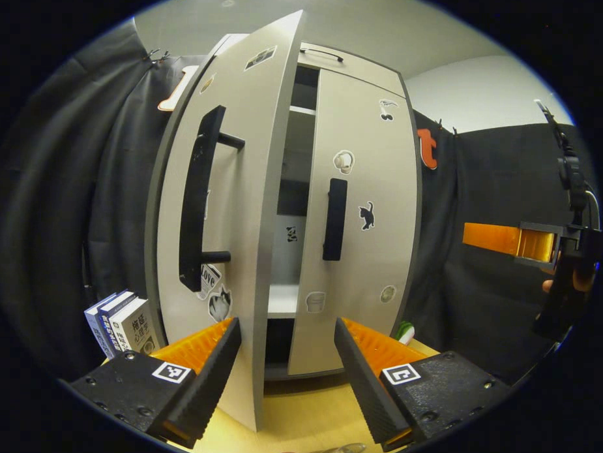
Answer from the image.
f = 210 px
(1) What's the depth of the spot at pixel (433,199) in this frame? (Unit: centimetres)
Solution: The depth is 83.6 cm.
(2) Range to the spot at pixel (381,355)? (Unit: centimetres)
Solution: 9.0 cm.
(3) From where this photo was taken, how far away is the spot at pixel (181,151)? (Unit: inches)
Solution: The depth is 9.8 in.
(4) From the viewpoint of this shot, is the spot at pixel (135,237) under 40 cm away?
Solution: no
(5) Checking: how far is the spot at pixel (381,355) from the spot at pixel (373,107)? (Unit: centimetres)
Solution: They're about 47.8 cm apart.
